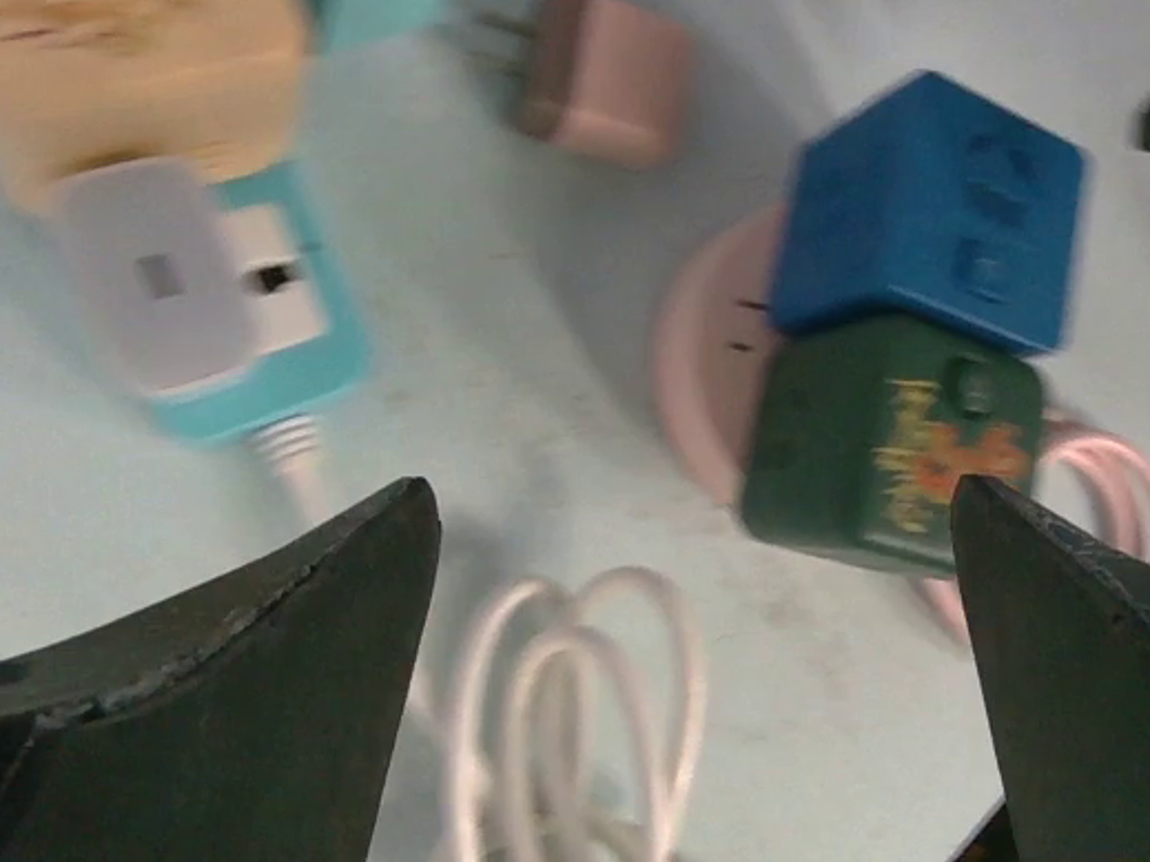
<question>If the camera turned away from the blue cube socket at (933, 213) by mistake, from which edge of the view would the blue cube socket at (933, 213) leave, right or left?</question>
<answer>Right</answer>
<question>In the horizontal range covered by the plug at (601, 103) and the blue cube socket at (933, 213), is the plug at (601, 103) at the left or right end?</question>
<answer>Left</answer>
